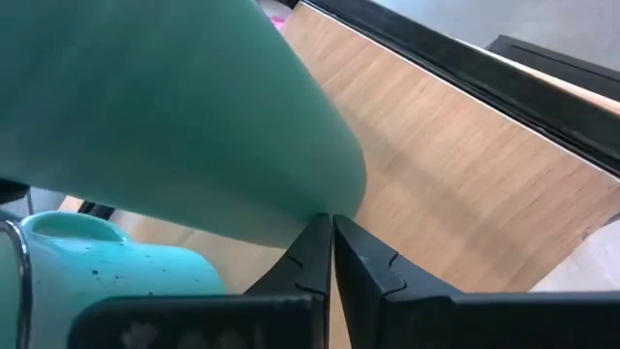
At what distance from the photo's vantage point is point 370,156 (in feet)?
0.493

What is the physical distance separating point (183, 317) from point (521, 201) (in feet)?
0.393

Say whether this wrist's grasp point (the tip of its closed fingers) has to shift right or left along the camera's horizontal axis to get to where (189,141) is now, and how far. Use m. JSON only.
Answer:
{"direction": "left", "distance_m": 0.039}

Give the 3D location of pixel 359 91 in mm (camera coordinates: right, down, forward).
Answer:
(26, -43, 163)

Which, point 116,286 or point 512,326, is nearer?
point 512,326

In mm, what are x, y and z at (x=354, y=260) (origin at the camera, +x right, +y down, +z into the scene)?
(11, 21, 79)

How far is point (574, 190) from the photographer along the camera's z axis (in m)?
0.105

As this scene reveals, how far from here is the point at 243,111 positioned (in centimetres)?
8.1

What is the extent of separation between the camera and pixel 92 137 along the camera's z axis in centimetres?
6.2

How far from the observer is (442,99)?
0.138 m

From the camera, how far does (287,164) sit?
101 mm

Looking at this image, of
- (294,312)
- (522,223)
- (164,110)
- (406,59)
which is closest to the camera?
(294,312)

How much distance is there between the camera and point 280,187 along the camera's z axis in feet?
0.344

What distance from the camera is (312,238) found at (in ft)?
0.271

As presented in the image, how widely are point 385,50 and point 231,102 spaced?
111 mm

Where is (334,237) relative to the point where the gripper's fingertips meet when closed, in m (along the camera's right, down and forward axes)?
(-0.003, 0.000, -0.015)

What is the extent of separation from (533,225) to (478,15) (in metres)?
1.280

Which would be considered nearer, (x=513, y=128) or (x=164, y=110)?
(x=164, y=110)

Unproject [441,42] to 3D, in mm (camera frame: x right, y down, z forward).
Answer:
(45, -46, 108)

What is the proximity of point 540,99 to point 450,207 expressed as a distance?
0.166 feet

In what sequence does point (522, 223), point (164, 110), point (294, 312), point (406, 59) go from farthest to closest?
1. point (406, 59)
2. point (522, 223)
3. point (164, 110)
4. point (294, 312)

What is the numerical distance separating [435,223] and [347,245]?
6.0cm

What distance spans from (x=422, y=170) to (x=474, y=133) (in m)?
0.025

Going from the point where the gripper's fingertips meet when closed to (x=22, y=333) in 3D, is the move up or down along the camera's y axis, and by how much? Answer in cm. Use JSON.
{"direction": "down", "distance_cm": 2.9}

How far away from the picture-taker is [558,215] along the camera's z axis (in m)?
0.106

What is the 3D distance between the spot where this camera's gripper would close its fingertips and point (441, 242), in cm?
4.5

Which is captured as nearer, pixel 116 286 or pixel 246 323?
pixel 246 323
